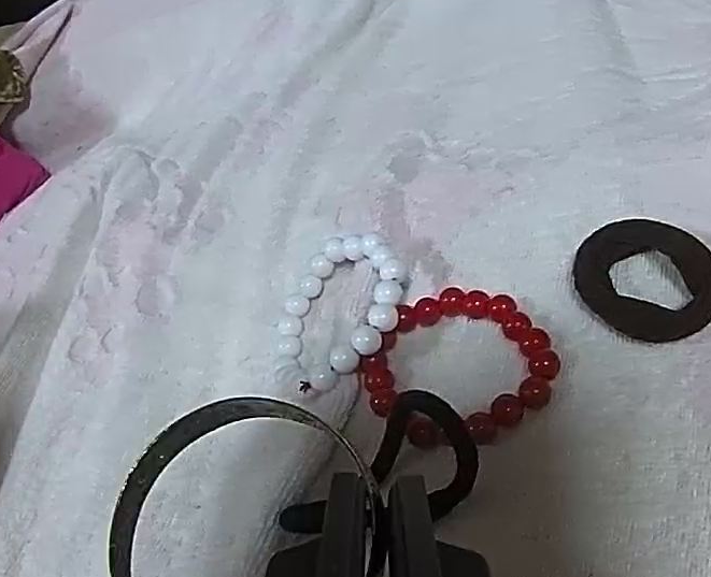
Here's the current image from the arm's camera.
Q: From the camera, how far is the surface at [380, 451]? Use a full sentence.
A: Relative to the camera, the surface at [380, 451] sits at a depth of 18.9cm.
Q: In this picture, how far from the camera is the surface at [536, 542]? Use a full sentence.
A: From the lens, the surface at [536, 542] is about 15.3cm away.
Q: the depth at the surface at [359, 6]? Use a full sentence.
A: The surface at [359, 6] has a depth from the camera of 44.4cm.
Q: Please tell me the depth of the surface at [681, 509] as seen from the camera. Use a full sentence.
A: The camera sees the surface at [681, 509] at a depth of 14.0cm.
